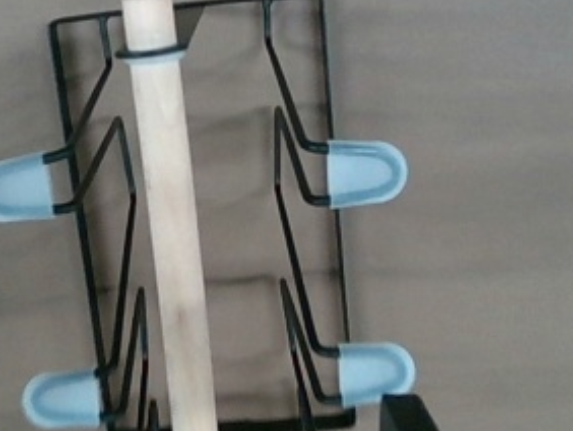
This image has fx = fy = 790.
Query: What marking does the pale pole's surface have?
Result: Faint wood grain
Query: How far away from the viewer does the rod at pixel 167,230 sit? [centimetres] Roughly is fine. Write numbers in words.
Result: twenty-two centimetres
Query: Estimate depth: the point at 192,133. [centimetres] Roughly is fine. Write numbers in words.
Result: thirty-nine centimetres
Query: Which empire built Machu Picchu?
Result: Machu Picchu was built by the Inca Empire in the 15th century.
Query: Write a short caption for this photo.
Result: A black wire rack with blue-tipped prongs and a pale wooden pole.
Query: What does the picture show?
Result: A black wire rack with light blue tips on its prongs stands against a grey-brown background, with a pale wooden pole running through it.
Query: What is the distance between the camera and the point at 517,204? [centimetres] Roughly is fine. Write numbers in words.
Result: forty-one centimetres
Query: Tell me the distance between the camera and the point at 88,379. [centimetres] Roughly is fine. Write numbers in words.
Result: twenty-six centimetres
